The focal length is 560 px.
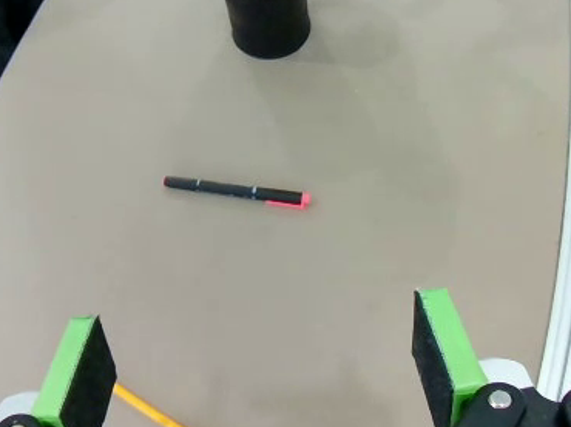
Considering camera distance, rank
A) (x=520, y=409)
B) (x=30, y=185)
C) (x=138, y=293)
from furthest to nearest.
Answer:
(x=30, y=185) > (x=138, y=293) > (x=520, y=409)

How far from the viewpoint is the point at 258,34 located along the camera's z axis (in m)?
0.512

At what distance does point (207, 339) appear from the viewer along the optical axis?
18.30 inches

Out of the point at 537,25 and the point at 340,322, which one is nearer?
the point at 340,322

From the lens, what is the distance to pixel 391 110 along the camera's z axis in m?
0.519

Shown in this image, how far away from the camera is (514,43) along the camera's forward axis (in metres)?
0.533

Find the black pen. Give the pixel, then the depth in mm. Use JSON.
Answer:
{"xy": [236, 191], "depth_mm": 495}

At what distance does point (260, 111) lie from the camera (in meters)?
0.529

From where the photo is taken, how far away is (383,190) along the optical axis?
0.495 m

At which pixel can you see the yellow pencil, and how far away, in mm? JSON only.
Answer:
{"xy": [170, 423], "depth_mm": 437}

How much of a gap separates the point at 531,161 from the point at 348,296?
0.704 ft

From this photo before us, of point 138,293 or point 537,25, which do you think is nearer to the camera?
point 138,293

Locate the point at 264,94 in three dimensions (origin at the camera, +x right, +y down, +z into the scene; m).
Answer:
(-0.020, -0.115, 0.534)

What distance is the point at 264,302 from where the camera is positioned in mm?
471

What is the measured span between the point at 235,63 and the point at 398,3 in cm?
18.6

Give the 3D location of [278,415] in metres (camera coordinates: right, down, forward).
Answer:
(-0.004, 0.166, 0.441)

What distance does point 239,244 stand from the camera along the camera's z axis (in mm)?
489

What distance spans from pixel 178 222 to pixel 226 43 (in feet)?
0.641

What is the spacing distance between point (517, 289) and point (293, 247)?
199 millimetres
